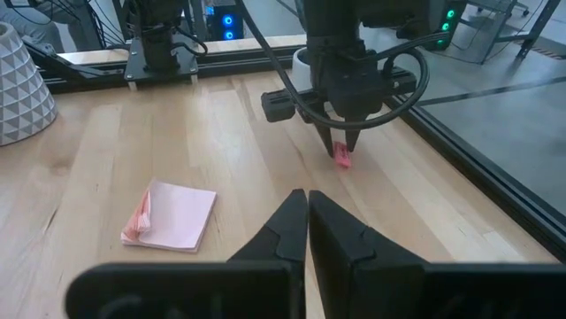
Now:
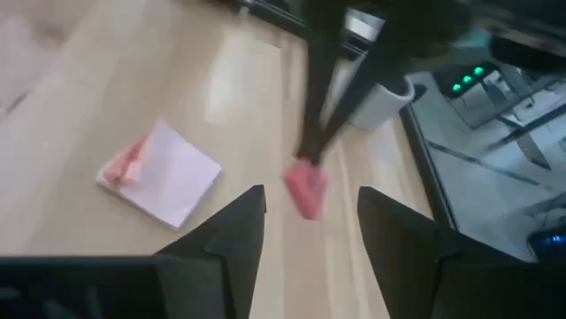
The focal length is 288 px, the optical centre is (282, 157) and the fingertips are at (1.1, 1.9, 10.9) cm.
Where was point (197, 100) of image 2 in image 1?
[179, 155]
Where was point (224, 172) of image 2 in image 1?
[220, 195]
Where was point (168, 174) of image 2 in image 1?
[172, 213]
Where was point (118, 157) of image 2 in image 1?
[131, 218]
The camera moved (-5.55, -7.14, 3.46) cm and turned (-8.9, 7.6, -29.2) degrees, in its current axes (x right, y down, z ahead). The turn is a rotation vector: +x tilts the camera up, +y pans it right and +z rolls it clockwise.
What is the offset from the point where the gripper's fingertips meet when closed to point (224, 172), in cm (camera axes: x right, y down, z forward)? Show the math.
Same point in image 1: (220, 195)
Lens distortion: small
Without the rotation = (220, 195) rotated by (8.9, -7.6, 29.2) degrees = (180, 106)
Shift in y = 106 - 172 = -66 px
Pixels from centre = 106 - 157 = -51 px
Depth = (focal length * move down - pixels from centre * move ahead) / shift = (288 * (-7.14) - (-51) * 3.46) / (-66) = (-2056.32 - (-176.46)) / (-66) = -1879.86 / (-66) = 28.5 cm
Right of the camera = (x - centre x) * depth / focal length = (224 - 282) * 28.5 / 288 = -5.7 cm
Down from the camera = (y - centre y) * depth / focal length = (172 - 157) * 28.5 / 288 = 1.5 cm
From the fingertips = (right, down, depth) - fingertips = (-5.7, 1.5, 28.5) - (1.1, 1.9, 10.9) = (-6.8, -0.4, 17.6) cm
Would the fingertips close on that exact spot? no
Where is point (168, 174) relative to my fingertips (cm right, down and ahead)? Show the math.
Same point in image 1: (172, 213)
Lens distortion: small
Without the rotation = (172, 213) rotated by (8.9, -7.6, 29.2) degrees = (124, 97)
Shift in y = 97 - 174 = -77 px
Pixels from centre = 97 - 157 = -60 px
Depth = (focal length * move down - pixels from centre * move ahead) / shift = (288 * (-7.14) - (-60) * 3.46) / (-77) = (-2056.32 - (-207.6)) / (-77) = -1848.72 / (-77) = 24.0 cm
Right of the camera = (x - centre x) * depth / focal length = (168 - 282) * 24.0 / 288 = -9.5 cm
Down from the camera = (y - centre y) * depth / focal length = (174 - 157) * 24.0 / 288 = 1.4 cm
From the fingertips = (right, down, depth) - fingertips = (-9.5, 1.4, 24.0) - (1.1, 1.9, 10.9) = (-10.6, -0.5, 13.1) cm
Would the fingertips close on that exact spot? no
